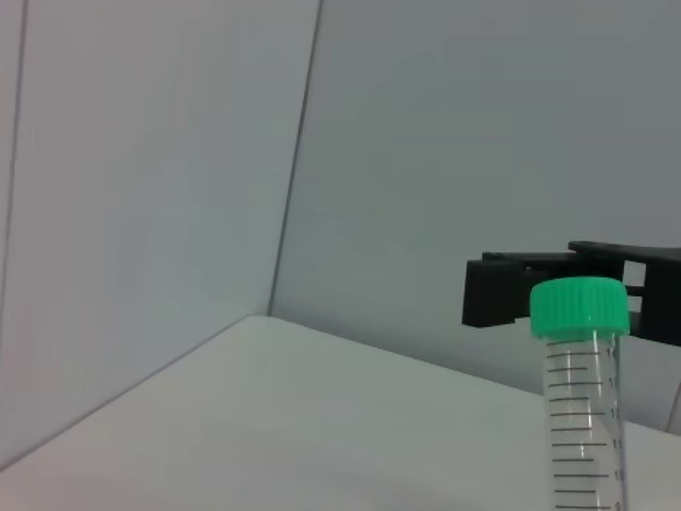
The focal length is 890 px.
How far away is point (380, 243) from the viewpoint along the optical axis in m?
0.826

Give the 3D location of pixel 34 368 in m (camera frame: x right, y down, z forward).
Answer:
(-0.178, 0.066, 0.528)

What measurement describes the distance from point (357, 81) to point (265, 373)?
0.895 feet

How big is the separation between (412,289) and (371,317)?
0.165ft

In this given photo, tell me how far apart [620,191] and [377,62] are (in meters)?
0.239

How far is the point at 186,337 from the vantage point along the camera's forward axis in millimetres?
714

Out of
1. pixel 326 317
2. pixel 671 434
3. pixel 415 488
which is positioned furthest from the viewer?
pixel 326 317

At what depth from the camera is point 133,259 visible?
1.963 ft

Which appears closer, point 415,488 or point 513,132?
point 415,488

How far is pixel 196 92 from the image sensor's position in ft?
2.003

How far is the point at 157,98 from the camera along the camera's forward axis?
1.855ft

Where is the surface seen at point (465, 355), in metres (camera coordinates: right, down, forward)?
(0.117, 0.094, 0.826)

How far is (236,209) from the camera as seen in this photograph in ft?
2.400

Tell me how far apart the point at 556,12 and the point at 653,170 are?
154mm

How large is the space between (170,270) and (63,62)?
8.47 inches

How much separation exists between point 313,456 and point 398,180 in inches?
11.54

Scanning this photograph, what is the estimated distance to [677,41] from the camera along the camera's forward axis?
71.7 cm

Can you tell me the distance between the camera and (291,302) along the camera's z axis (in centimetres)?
86.7

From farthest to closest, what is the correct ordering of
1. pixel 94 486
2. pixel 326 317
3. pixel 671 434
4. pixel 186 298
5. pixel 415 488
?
pixel 326 317 > pixel 671 434 > pixel 186 298 > pixel 415 488 > pixel 94 486

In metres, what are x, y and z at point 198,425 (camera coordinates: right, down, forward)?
(-0.099, 0.119, 0.624)

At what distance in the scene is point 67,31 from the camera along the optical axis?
0.466 meters

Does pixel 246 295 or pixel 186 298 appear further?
pixel 246 295

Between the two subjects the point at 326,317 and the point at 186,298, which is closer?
the point at 186,298
